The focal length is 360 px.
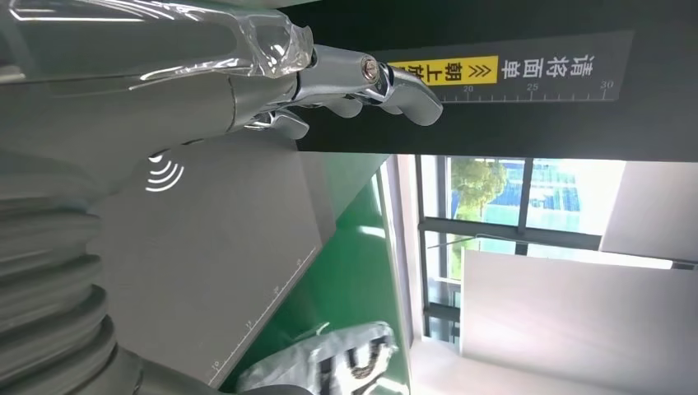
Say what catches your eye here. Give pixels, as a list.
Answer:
- plate [215, 246]
- bag [329, 357]

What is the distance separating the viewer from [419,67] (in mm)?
265
